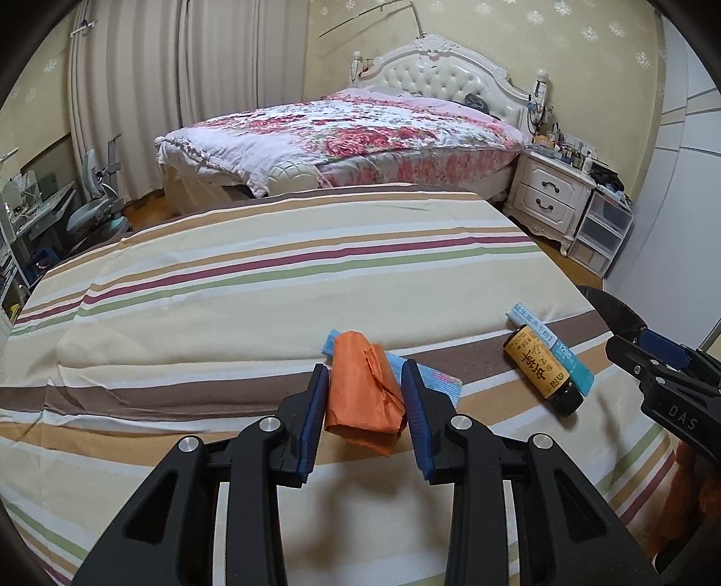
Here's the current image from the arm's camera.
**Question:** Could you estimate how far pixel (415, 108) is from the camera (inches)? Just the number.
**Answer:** 57.2

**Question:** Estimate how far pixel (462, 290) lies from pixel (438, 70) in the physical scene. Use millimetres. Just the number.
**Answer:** 2386

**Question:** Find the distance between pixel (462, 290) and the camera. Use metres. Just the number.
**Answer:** 0.221

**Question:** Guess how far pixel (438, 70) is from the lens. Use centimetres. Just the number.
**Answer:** 159.0

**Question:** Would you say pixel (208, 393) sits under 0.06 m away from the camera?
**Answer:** No.

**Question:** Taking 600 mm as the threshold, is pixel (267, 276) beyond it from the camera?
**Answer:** No.

